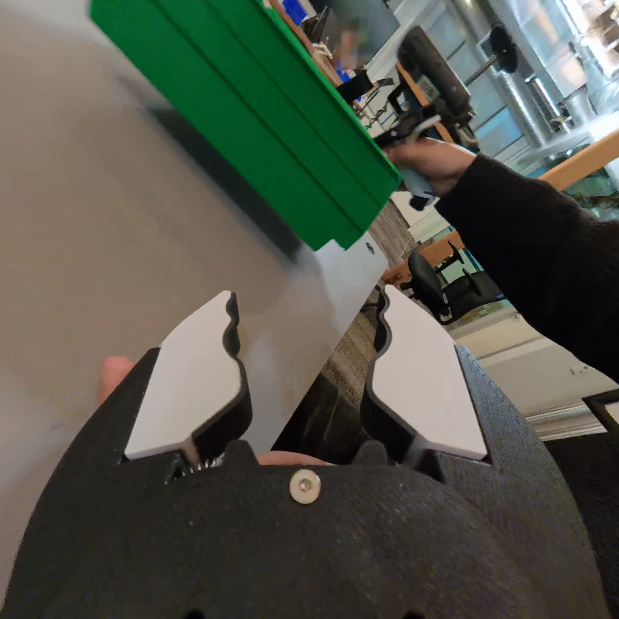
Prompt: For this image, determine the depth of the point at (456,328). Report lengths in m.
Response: Around 3.857 metres.

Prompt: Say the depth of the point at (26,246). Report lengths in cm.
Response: 13.5 centimetres.

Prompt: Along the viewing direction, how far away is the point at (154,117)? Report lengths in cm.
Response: It's roughly 26.3 centimetres from the lens.

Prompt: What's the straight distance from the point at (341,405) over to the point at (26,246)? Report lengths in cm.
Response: I'd say 33.8 centimetres.

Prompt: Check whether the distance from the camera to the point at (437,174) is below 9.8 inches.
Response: no

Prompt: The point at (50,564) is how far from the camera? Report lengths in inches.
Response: Estimated at 1.7 inches.

